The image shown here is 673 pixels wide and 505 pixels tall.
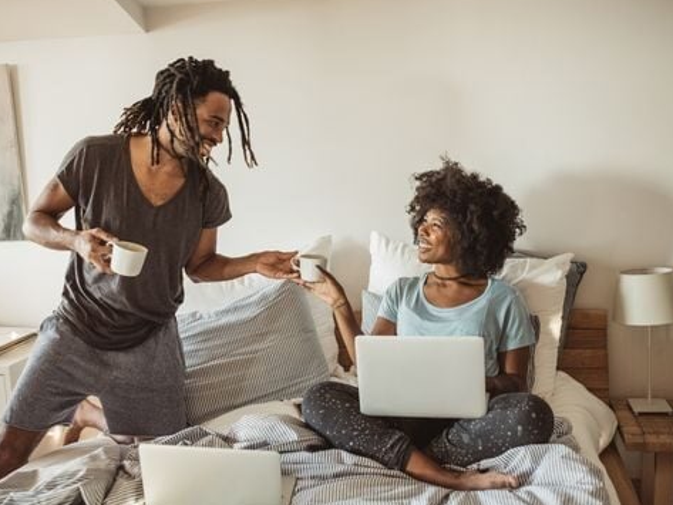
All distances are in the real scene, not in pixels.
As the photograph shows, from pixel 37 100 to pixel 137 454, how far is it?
161 cm

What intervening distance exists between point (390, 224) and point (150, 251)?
37.2 inches

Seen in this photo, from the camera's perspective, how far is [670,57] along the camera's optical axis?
2.08 m

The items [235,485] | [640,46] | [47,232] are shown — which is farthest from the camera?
[640,46]

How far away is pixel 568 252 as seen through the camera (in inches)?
87.5

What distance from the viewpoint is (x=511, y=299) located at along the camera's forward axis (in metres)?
1.74

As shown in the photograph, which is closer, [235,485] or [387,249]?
[235,485]

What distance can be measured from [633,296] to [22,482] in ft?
5.84

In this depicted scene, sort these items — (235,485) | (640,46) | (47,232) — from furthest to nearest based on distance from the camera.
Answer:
(640,46), (47,232), (235,485)

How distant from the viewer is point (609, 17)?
2.10 metres

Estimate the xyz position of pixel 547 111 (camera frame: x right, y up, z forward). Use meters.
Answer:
(0.72, 0.48, 2.17)

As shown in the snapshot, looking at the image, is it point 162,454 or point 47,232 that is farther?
point 47,232

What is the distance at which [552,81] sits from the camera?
215 centimetres

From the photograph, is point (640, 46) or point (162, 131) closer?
point (162, 131)

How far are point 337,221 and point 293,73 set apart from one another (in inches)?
22.1

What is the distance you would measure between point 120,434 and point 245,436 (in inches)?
17.8

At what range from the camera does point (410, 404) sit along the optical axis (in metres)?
1.42

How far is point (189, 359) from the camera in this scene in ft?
6.67

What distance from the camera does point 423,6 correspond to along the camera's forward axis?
7.21 ft

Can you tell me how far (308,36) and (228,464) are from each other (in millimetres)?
1588

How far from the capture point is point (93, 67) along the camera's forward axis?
7.97 ft

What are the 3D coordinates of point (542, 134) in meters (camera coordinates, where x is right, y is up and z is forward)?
(0.71, 0.41, 2.18)

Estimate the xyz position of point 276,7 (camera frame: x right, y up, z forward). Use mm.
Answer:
(-214, 880, 2289)
